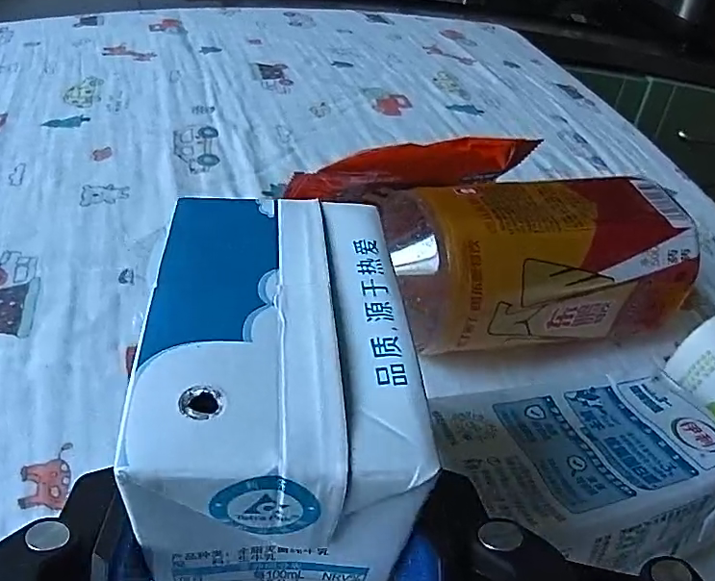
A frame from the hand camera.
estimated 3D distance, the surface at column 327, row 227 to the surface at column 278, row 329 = 2.9 centimeters
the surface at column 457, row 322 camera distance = 21.1 centimeters
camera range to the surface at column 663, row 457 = 16.2 centimeters
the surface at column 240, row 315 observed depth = 8.9 centimeters
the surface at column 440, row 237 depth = 20.6 centimeters
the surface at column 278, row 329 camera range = 8.8 centimeters
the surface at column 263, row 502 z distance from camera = 7.4 centimeters
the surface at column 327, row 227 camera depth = 11.0 centimeters
